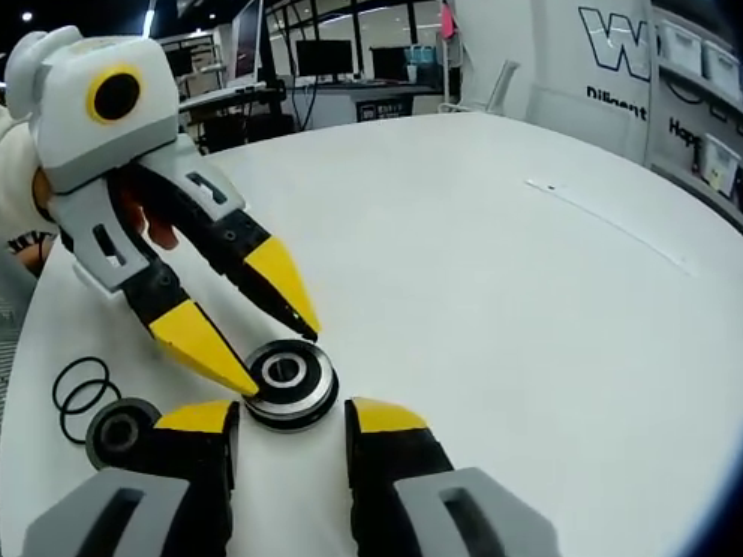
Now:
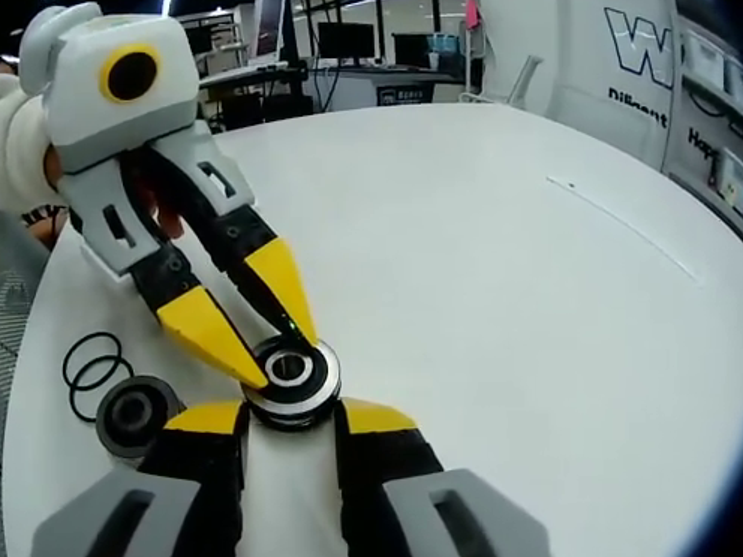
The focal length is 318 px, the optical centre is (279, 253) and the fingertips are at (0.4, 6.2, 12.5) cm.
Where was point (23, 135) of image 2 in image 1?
[9, 160]
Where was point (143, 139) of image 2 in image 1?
[130, 157]
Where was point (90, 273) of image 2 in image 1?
[79, 298]
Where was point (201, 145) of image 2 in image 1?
[188, 157]
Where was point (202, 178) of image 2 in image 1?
[193, 188]
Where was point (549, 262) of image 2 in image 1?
[533, 264]
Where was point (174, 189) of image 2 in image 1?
[166, 201]
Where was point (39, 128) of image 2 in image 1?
[26, 152]
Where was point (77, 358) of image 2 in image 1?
[66, 383]
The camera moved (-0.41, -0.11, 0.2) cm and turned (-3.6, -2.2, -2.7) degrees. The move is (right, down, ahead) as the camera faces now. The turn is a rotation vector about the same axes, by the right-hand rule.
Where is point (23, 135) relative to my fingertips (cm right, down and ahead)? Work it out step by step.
In image 1: (9, 160)
Lens distortion: too large to triangulate
Depth ~ 15.2 cm
Right of the camera ~ -17.3 cm
Down from the camera ~ -8.0 cm
From the fingertips = (right, down, depth) - fingertips = (-17.3, -8.0, 15.2) - (0.4, 6.2, 12.5) = (-17.7, -14.2, 2.7) cm
Between the fingers? no
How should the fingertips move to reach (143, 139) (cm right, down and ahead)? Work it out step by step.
In image 1: (130, 157)
Lens distortion: too large to triangulate
Depth ~ 13.8 cm
Right of the camera ~ -6.6 cm
Down from the camera ~ -5.5 cm
From the fingertips = (right, down, depth) - fingertips = (-6.6, -5.5, 13.8) - (0.4, 6.2, 12.5) = (-7.0, -11.7, 1.3) cm
Between the fingers? no
